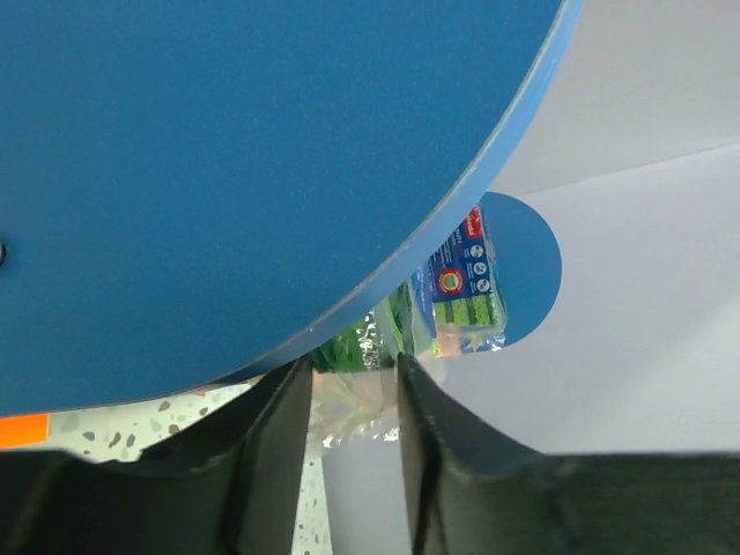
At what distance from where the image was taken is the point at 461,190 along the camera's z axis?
0.231 feet

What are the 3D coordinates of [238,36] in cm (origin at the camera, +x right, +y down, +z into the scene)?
(-2.6, -4.7, 8.5)

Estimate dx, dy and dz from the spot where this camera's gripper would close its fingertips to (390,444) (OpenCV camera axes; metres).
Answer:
(0.036, 0.326, 0.818)

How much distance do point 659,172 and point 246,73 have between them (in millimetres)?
938

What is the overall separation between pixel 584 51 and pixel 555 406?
0.609 meters

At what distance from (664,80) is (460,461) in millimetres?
763

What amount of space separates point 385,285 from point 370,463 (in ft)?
3.230

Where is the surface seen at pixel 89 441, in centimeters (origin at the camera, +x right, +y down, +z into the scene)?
(-33.3, 18.5, 51.5)

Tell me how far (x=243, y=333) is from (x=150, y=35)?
6.5 centimetres

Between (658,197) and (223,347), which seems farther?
(658,197)

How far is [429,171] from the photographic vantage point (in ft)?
0.232

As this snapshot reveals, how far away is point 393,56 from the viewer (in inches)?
2.94

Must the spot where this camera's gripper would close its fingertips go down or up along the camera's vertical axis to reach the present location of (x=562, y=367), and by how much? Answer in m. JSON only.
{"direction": "down", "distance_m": 0.140}

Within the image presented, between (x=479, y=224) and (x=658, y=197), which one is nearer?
(x=479, y=224)

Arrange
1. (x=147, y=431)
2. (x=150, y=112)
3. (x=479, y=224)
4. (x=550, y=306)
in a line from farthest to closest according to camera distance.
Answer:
1. (x=147, y=431)
2. (x=550, y=306)
3. (x=479, y=224)
4. (x=150, y=112)

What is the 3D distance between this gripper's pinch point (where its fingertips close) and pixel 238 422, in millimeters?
63

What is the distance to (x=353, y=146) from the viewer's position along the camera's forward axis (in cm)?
7.6

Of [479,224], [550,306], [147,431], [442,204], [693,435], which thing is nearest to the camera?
[442,204]

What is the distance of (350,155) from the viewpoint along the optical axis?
0.076 m

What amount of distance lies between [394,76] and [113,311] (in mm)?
72

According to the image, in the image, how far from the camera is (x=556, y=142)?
767 millimetres

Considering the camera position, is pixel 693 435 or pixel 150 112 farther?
pixel 693 435

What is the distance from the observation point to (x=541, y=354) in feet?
2.865

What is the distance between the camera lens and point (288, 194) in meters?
0.080

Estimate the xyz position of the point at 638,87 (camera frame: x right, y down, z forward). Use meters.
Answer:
(0.382, -0.284, 0.652)

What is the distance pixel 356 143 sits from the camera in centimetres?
7.6

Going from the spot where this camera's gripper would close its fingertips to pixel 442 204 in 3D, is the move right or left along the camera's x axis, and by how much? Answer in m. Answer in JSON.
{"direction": "right", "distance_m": 0.018}
